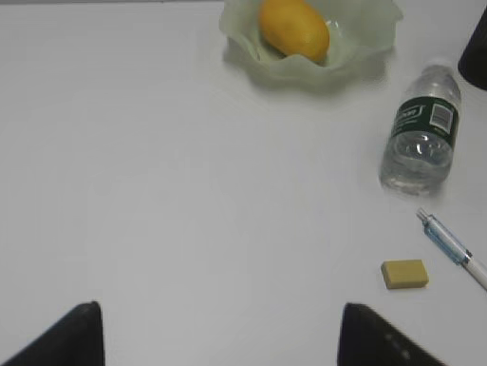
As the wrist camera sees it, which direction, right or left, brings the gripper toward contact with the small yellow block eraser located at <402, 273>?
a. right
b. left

a

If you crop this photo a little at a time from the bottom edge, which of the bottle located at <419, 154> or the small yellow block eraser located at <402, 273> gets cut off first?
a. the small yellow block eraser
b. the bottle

a

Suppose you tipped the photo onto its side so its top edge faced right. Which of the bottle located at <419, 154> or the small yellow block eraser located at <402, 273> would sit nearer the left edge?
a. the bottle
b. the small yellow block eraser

b

